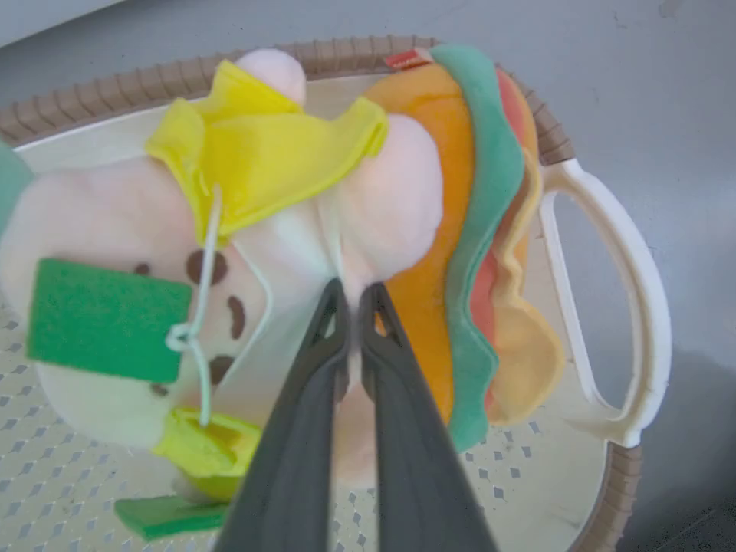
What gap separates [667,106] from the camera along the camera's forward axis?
321 millimetres

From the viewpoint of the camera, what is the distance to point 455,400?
0.370 ft

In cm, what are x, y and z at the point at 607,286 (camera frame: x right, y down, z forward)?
(20.4, 0.9, 31.9)

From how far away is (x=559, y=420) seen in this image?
6.70 inches

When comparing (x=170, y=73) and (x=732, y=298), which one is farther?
(x=732, y=298)

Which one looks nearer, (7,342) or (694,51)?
(7,342)

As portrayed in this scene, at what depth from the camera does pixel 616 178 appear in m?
0.316

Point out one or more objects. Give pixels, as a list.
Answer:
- plush toy (428,192)

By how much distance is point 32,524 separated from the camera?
0.580 feet

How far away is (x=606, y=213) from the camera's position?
0.129 m

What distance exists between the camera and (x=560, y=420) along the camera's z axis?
0.556ft

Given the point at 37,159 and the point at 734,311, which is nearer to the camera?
the point at 37,159

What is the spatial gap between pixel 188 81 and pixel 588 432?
8.05 inches

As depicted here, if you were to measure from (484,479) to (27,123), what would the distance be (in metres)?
0.249

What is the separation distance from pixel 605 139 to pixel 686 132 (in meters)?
0.085

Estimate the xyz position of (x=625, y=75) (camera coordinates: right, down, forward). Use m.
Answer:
(0.224, -0.175, 0.315)

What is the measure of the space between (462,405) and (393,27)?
0.290 meters

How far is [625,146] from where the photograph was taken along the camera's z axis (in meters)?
0.317
